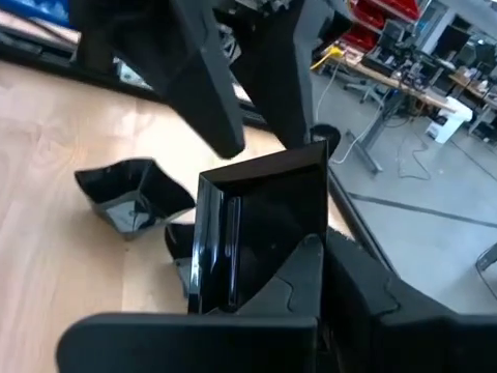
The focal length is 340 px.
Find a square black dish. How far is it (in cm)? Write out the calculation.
Location: (136, 197)
Edge pixels: (95, 212), (163, 172)
Size in pixels = √((163 − 95)² + (212 − 172)²) = 79 px
Physical size ≈ 7.7 cm
Distance = focal length × physical size / size in pixels = 340 × 7.7 / 79 = 33.1 cm
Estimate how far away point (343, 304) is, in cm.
7.9
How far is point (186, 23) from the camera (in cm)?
11.0
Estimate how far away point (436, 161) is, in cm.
393.2
